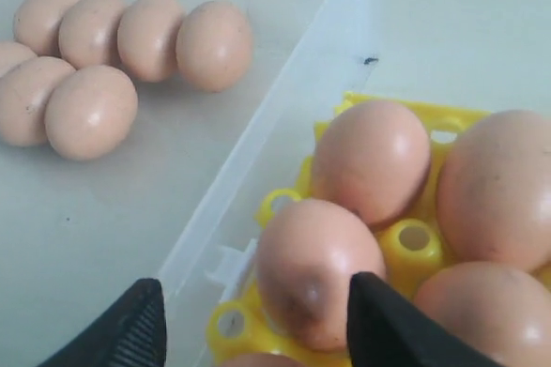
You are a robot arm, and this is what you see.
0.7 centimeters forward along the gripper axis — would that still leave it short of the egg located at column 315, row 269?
Yes.

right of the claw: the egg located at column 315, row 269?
Yes.

